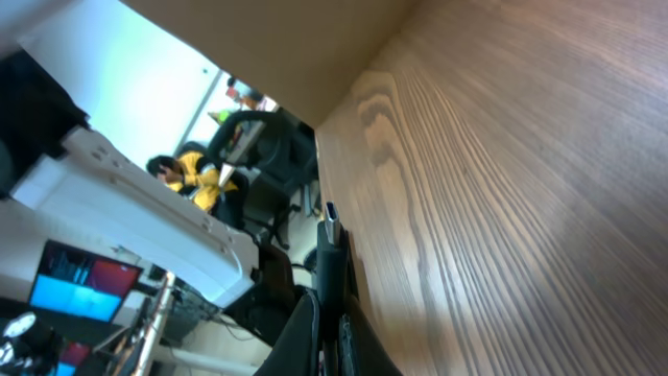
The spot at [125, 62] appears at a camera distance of 194 cm.
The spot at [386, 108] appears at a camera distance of 59 cm.
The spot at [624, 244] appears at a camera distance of 23 cm.
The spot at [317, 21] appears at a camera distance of 67 cm.
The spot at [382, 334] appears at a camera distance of 38 cm.
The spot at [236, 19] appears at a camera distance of 66 cm.
